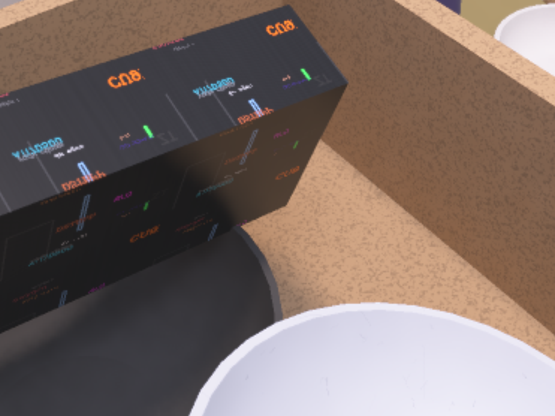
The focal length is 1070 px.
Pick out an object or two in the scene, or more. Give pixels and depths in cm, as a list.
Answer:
- box (54,190): 32.8 cm

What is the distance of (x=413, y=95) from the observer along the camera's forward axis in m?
0.47

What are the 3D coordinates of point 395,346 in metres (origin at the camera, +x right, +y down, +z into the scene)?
(0.036, 0.042, 0.326)

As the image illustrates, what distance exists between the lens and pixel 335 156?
555 mm

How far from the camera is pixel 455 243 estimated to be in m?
0.50

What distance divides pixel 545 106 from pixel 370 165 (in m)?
0.15

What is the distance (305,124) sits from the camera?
1.286 ft

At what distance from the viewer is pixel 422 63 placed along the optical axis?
45.3cm

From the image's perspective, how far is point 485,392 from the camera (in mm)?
326

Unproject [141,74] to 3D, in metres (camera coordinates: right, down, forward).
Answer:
(-0.046, -0.045, 0.360)

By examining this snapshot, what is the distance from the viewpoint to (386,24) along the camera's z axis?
463 mm

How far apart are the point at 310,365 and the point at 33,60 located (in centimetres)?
21.8

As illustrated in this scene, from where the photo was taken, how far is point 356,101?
20.28 inches
